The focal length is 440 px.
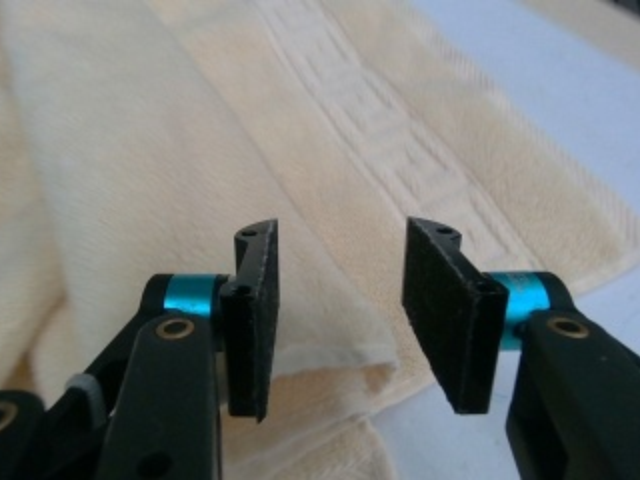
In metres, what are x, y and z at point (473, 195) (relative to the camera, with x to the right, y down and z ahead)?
(0.072, -0.021, 0.210)

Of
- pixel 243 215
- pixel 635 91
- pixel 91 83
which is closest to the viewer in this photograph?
pixel 243 215

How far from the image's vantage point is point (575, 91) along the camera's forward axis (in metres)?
0.247

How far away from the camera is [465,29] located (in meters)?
0.272

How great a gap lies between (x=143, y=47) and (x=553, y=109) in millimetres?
222

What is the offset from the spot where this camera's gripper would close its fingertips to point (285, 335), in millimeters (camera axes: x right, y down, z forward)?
(-14, 24, 27)

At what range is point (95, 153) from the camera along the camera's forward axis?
0.182 meters

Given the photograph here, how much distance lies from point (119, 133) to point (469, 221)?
0.163 metres

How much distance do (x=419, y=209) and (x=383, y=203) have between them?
0.055ft

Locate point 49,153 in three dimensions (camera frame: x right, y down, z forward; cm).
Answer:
(-11.8, -3.8, 18.3)

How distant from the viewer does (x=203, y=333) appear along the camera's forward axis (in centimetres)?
6.7

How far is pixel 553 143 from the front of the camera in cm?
22.8

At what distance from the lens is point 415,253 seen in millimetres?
108

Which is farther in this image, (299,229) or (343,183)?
(343,183)

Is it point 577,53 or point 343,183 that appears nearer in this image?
point 343,183

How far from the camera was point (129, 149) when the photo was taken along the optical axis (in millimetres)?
184

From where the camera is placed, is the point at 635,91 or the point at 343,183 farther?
the point at 635,91

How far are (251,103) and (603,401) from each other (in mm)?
216

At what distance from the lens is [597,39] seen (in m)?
0.272

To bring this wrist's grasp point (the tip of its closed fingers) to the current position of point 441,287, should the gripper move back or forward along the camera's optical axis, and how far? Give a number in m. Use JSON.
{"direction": "back", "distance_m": 0.024}

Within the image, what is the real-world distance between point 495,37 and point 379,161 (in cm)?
12.4

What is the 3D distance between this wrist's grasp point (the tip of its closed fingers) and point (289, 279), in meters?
0.052

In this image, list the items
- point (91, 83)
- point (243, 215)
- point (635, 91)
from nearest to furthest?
1. point (243, 215)
2. point (91, 83)
3. point (635, 91)

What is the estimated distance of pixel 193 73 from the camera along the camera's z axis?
221 mm

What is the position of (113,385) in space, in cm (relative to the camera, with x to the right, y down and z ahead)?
(-3.2, 2.3, 6.6)

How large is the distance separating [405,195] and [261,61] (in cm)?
12.0

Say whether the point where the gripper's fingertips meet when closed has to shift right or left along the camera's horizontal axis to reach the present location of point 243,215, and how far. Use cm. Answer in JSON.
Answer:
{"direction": "left", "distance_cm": 3.5}
